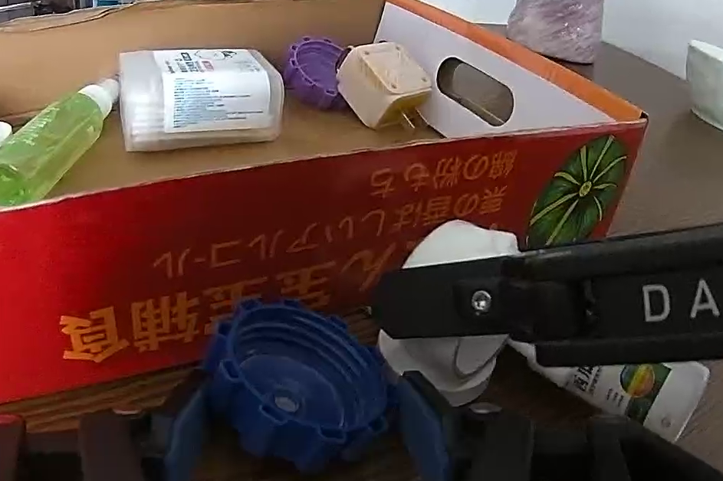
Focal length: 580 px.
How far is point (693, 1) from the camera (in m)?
0.564
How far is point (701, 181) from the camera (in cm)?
34.4
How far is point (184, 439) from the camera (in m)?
0.107
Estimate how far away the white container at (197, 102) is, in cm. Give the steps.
True size: about 8.5 cm
Edges: (119, 102), (283, 96)
Size in pixels = sqrt((283 - 119)^2 + (102 - 96)^2) = 164 px
Depth = focal length * true size / size in pixels = 580 * 8.5 / 164 = 30.1 cm
